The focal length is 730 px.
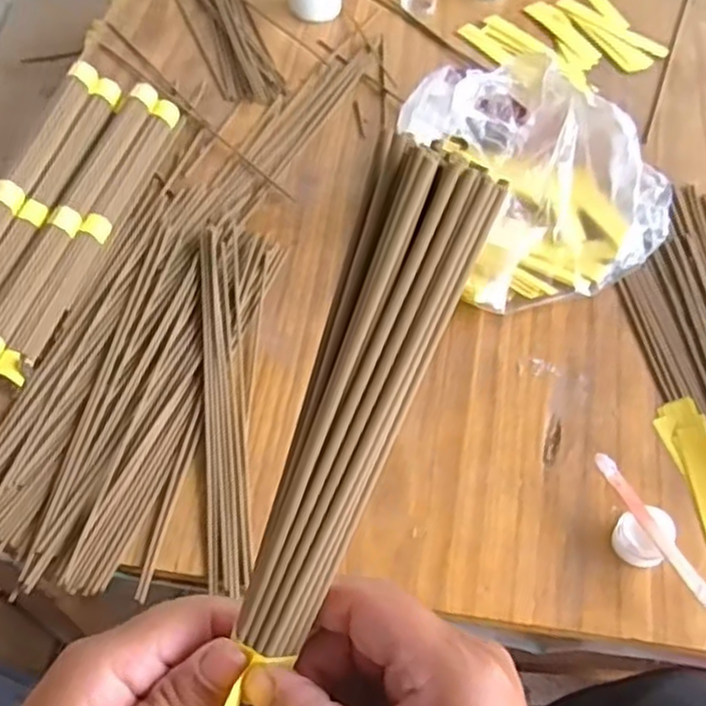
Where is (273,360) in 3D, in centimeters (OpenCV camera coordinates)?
(-5.9, 1.0, 56.8)

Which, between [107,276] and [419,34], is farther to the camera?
[419,34]

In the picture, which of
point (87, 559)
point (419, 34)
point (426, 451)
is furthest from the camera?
point (419, 34)

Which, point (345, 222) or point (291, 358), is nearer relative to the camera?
point (291, 358)

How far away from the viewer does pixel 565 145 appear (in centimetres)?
62.6

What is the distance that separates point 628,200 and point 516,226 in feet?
0.317

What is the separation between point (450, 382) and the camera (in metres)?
0.559

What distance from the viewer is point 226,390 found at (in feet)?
1.780

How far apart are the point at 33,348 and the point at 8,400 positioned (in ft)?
0.141

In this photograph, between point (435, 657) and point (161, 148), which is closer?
point (435, 657)

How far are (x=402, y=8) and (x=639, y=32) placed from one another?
9.98 inches

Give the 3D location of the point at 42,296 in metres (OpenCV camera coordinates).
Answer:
(-0.236, -0.037, 0.588)

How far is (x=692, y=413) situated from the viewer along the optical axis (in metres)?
0.523

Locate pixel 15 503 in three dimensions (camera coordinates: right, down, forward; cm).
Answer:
(-22.7, 10.5, 49.7)

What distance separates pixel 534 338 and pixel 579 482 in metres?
0.130

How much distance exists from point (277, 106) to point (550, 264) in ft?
1.048

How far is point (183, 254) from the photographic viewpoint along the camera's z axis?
626 millimetres

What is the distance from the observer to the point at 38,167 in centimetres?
63.9

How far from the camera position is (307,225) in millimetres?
657

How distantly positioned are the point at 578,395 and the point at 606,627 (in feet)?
0.587

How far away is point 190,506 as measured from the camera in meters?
0.494

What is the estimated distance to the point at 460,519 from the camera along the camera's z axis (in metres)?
0.484

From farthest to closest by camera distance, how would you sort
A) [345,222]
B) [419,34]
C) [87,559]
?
[419,34], [345,222], [87,559]
